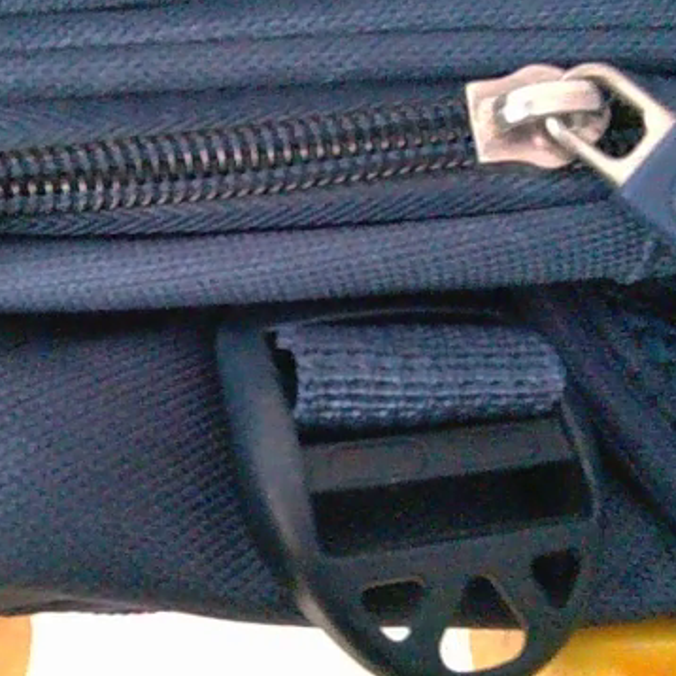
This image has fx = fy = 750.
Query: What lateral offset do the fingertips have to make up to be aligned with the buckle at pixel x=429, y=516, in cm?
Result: 1.7 cm to the right
